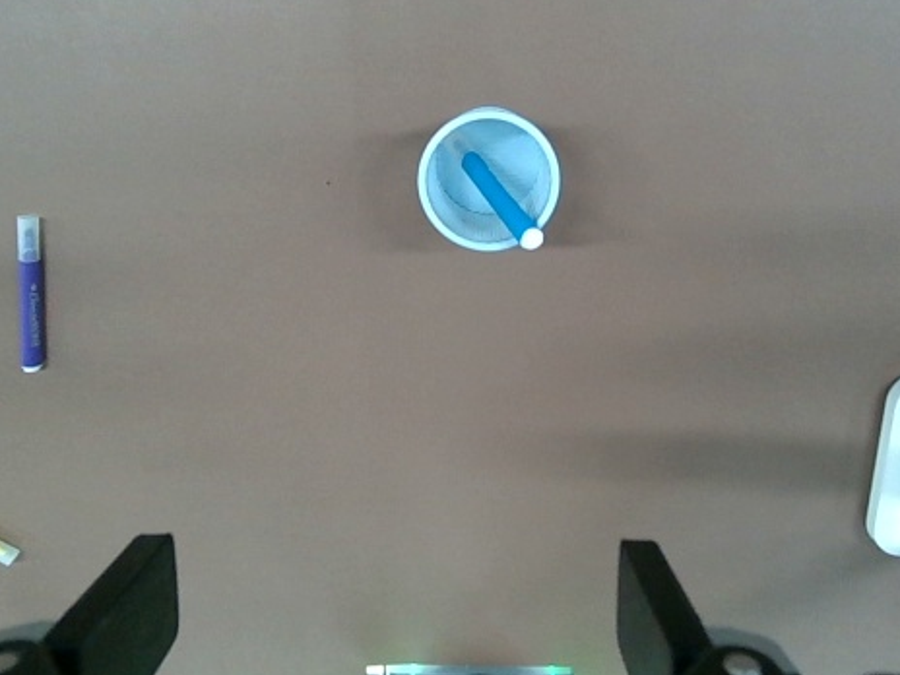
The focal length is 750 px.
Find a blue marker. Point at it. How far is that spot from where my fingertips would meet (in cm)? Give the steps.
Where the fingertips would meet: pixel (405, 559), depth ≈ 16.4 cm
Blue marker: pixel (30, 224), depth ≈ 58.4 cm
Ahead = object depth − fingertip depth = 58.4 − 16.4 = 42.0 cm
Right of the fingertips ≈ -32.2 cm
Down from the fingertips ≈ -10.8 cm
Total distance = √(ahead² + right² + down²) = √(42.0² + (-32.2)² + (-10.8)²) = 54.0 cm
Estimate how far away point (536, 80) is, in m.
0.54
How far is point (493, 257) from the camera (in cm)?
58.5
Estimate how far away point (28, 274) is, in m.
0.59
